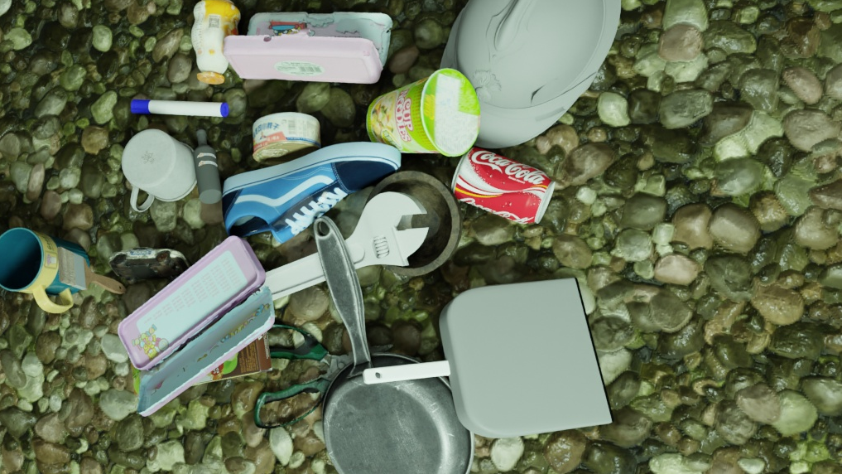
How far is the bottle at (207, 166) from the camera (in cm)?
100.2
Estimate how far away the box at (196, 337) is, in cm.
92.1
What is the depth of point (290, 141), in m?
0.93
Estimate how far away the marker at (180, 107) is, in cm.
104.3
